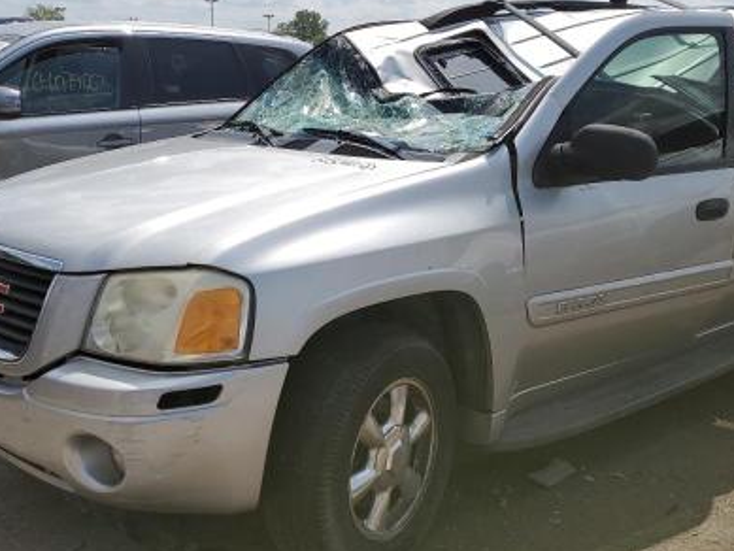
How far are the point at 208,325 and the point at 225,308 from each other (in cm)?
6

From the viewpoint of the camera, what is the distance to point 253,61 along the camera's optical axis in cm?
694

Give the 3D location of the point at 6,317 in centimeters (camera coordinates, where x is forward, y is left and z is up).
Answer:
(296, 103, -12)

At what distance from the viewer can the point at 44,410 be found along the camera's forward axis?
274 centimetres

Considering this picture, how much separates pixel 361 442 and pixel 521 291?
0.75 m

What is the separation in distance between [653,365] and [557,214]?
3.56ft

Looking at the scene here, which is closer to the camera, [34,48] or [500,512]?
[500,512]

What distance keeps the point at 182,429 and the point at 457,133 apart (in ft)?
4.84

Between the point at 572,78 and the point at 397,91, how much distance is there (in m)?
0.69

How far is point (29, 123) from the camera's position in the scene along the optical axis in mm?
6038

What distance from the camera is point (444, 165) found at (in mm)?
3259

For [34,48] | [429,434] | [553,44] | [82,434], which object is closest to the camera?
[82,434]

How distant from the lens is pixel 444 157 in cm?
335

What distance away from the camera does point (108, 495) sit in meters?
2.75

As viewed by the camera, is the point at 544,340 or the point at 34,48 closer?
the point at 544,340

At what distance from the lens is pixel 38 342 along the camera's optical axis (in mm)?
2791

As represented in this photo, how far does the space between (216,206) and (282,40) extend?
14.8ft

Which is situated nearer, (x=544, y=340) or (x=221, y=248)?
(x=221, y=248)

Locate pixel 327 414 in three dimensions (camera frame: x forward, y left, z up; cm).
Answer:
(281, 11, -38)

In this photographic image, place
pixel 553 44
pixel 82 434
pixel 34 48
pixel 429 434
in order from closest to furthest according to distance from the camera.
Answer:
pixel 82 434
pixel 429 434
pixel 553 44
pixel 34 48

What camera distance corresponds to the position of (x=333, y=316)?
2.80 meters

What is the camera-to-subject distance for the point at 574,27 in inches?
154

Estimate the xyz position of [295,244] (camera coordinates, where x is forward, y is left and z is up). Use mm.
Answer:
(2787, 195, 85)
